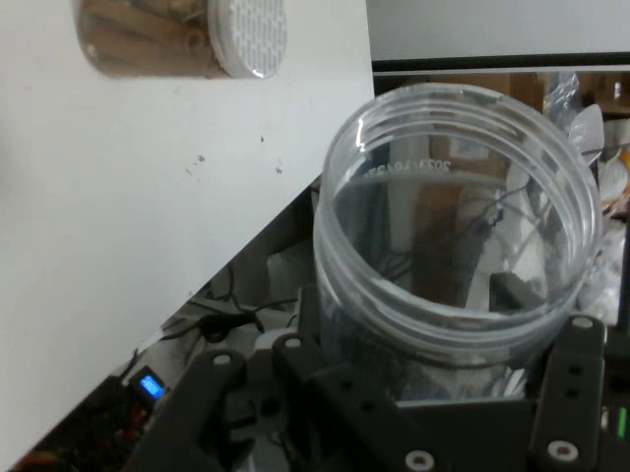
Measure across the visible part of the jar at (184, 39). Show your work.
Actual size ≈ 13.1 cm
Edge pixels: (81, 39), (285, 39)
Size in pixels = 285 − 81 = 204 px
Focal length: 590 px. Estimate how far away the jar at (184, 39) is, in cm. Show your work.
Distance = focal length × actual size / size in pixels = 590 × 13.1 / 204 = 37.9 cm
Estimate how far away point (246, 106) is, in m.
0.563
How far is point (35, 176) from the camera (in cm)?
36.8
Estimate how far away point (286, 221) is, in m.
1.680
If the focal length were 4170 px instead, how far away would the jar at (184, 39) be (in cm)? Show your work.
Distance = focal length × actual size / size in pixels = 4170 × 13.1 / 204 = 267.8 cm
